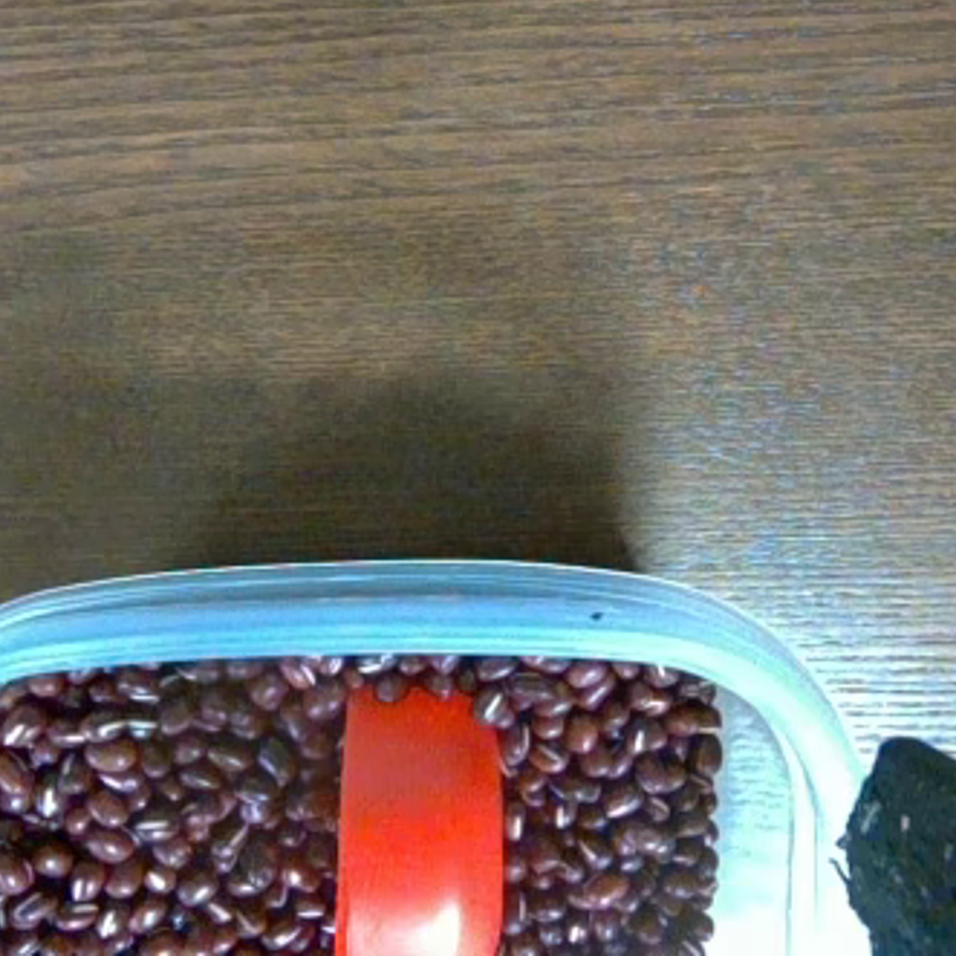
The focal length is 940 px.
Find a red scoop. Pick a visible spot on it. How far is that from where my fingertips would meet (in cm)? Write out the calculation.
Where the fingertips would meet: pixel (417, 777), depth ≈ 9.5 cm
Red scoop: pixel (423, 792), depth ≈ 16.2 cm
Ahead = object depth - fingertip depth = 16.2 - 9.5 = 6.7 cm
Right of the fingertips ≈ 0.1 cm
Down from the fingertips ≈ 2.7 cm
Straight-line distance = √(ahead² + right² + down²) = √(6.7² + 0.1² + 2.7²) = 7.2 cm
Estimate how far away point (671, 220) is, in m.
0.20
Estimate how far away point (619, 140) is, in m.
0.20
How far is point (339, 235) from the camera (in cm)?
20.2
